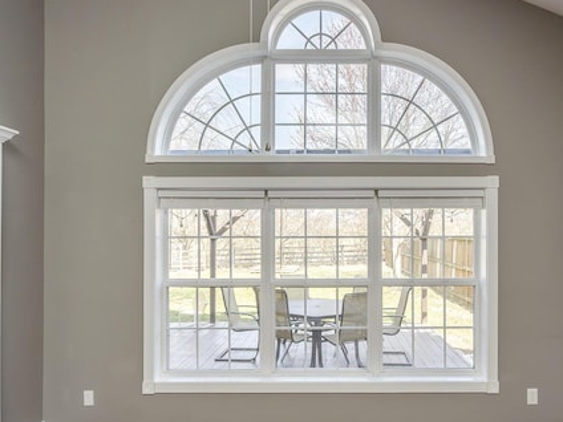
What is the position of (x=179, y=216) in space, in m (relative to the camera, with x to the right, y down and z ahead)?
(-0.77, 0.05, 3.64)

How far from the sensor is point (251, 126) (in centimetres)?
363

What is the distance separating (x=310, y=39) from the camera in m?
3.60

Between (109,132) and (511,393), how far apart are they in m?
3.61

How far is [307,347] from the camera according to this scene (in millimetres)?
3584

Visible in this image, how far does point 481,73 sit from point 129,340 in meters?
3.32

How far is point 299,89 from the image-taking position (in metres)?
3.62

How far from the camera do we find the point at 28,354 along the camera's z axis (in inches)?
135

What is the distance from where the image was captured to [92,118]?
3605 mm

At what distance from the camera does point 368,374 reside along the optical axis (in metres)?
3.48

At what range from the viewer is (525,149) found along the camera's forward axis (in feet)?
10.9

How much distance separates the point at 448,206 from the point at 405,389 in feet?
4.63

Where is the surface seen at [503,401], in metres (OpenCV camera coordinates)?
(1.67, 1.43, 3.30)

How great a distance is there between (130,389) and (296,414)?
125 cm

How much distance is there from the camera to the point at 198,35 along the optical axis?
140 inches

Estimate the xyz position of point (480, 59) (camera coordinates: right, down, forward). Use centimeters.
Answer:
(150, -115, 337)

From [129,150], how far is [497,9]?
2966 mm

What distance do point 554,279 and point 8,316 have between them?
3874mm
